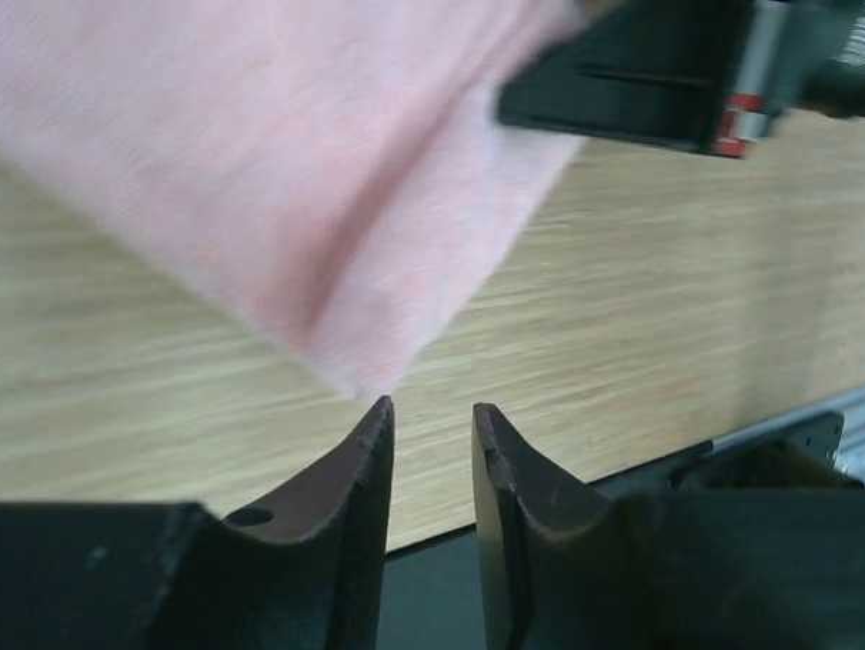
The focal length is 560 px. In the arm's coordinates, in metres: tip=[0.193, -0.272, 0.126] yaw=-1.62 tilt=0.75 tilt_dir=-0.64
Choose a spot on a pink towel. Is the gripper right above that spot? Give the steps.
Pink towel: pixel (303, 156)
Spot straight below the gripper: (323, 327)
Gap right in the image ≈ -0.003 m
Gap up in the image ≈ 0.070 m
Image right, in the arm's axes = (cos(yaw), sin(yaw)) = (cos(-1.62), sin(-1.62)) = (-0.049, -0.999)
Image up, in the arm's axes = (-sin(yaw), cos(yaw)) = (0.999, -0.049)
Move = gap right * image right + gap up * image up = -0.003 * (-0.049, -0.999) + 0.070 * (0.999, -0.049) = (0.070, 0.000) m
New position = tip + move = (0.193, -0.272) + (0.070, 0.000) = (0.263, -0.272) m
Length of the move = sqrt(0.070^2 + 0.000^2) = 0.070 m
Lined up (within 0.02 m)? 0.070 >= 0.02, so no
